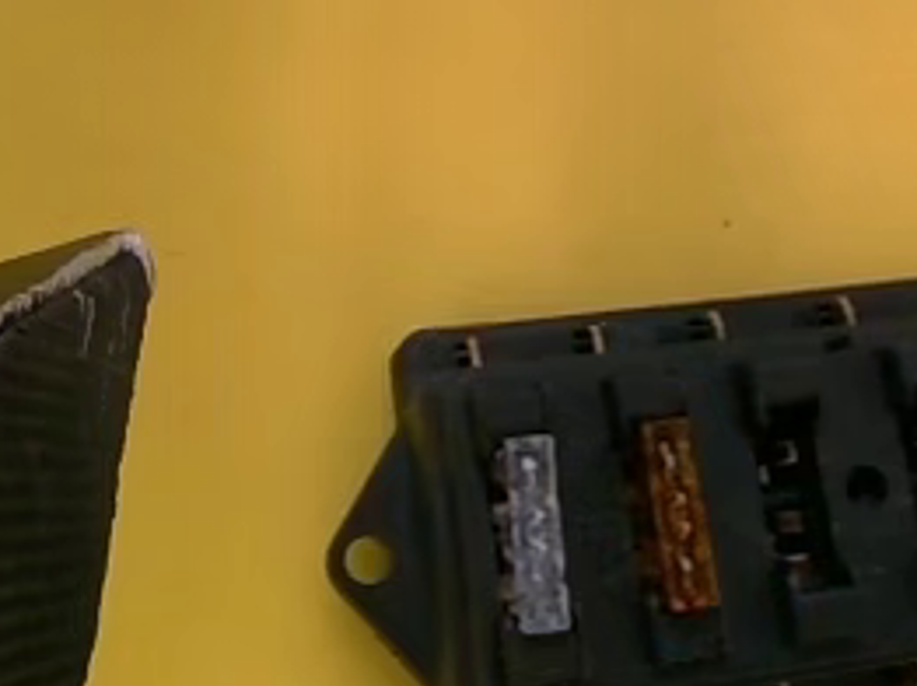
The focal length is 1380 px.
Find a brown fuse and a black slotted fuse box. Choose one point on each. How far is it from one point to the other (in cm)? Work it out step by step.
Brown fuse: at (670, 439), depth ≈ 14.6 cm
Black slotted fuse box: at (645, 533), depth ≈ 14.4 cm
Gap across the image ≈ 1.0 cm
Depth gap = 14.6 − 14.4 = 0.2 cm
Straight-line distance = √(gap across the image² + depth gap²) = √(1.0² + 0.2²) = 1.0 cm
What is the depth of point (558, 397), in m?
0.149
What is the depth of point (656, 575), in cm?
14.2
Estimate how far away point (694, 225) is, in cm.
18.3
